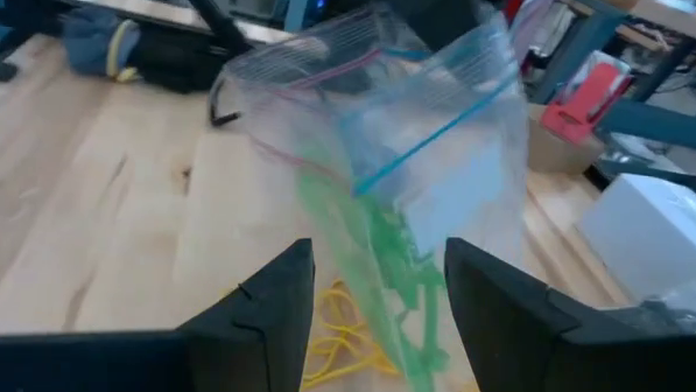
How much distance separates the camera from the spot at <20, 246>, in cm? about 23.2 centimetres
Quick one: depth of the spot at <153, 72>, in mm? about 393 millimetres
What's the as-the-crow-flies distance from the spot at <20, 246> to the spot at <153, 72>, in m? about 0.227 metres
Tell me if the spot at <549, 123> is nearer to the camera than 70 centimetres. yes
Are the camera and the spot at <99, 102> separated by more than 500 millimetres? no
